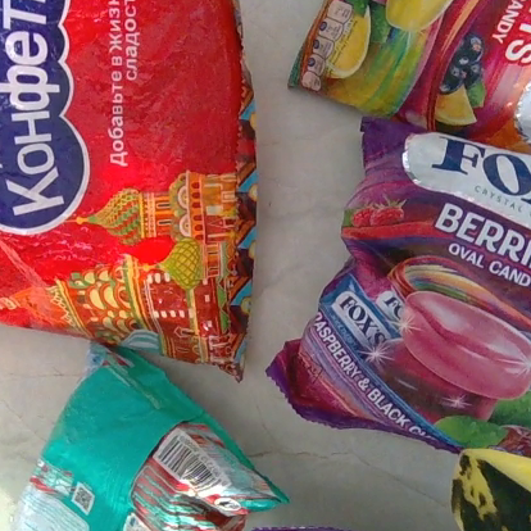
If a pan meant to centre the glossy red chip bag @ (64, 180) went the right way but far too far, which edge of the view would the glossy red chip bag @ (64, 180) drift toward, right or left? Right.
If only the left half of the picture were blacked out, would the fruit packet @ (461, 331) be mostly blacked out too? No.
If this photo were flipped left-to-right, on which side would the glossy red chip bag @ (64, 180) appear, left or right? Right.
